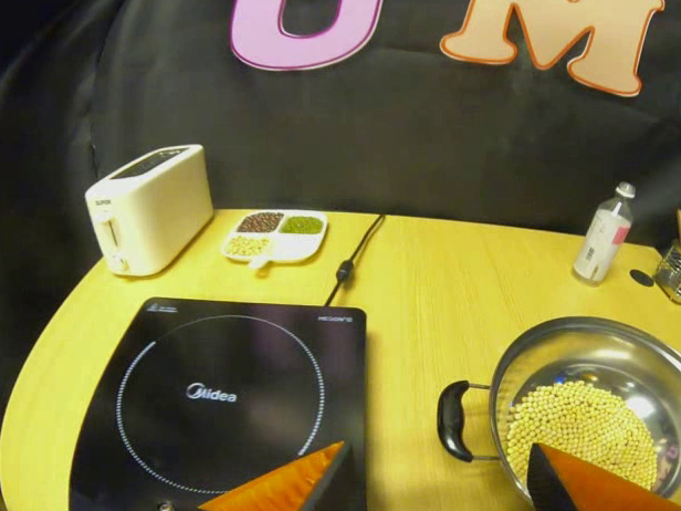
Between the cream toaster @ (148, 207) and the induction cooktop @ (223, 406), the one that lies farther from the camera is the cream toaster.
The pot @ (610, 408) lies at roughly 23.7 cm from the camera.
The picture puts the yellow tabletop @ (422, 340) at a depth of 37.4 cm.
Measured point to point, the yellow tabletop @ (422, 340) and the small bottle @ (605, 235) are 31.9 cm apart.
